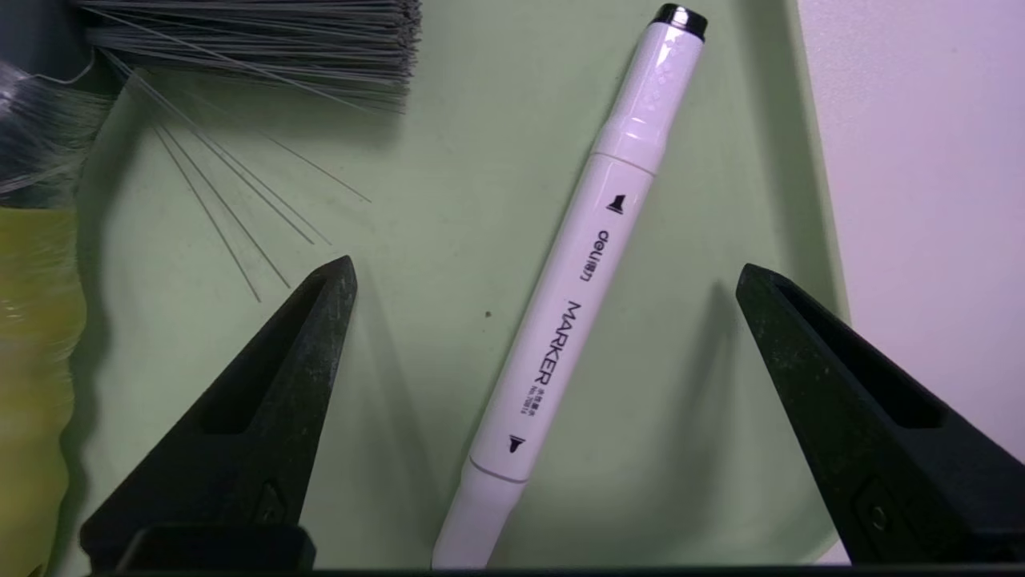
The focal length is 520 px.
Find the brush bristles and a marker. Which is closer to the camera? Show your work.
Brush bristles: pixel (256, 40), depth ≈ 9.8 cm
Marker: pixel (576, 297), depth ≈ 11.8 cm
Depths: 9.8 < 11.8
Answer: brush bristles
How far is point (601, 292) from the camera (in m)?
0.120
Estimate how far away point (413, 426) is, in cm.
13.9
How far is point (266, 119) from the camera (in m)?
0.126
